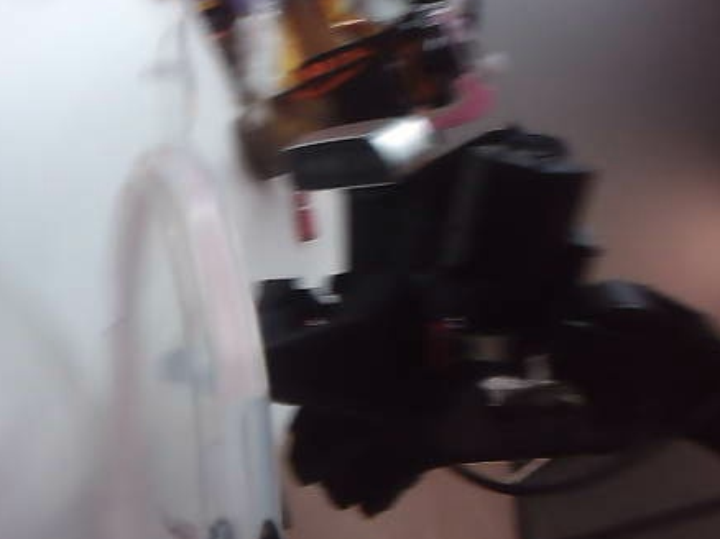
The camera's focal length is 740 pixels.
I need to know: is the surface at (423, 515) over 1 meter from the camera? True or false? True.
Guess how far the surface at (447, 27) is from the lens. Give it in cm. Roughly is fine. Its depth is about 64 centimeters.
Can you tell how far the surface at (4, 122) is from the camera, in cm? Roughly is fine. The camera is 39 centimeters from the surface at (4, 122).
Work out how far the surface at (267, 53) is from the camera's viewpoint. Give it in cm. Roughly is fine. It's roughly 75 centimeters from the lens.
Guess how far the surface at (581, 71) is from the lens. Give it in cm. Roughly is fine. 355 centimeters.
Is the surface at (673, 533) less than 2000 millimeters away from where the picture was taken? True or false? False.
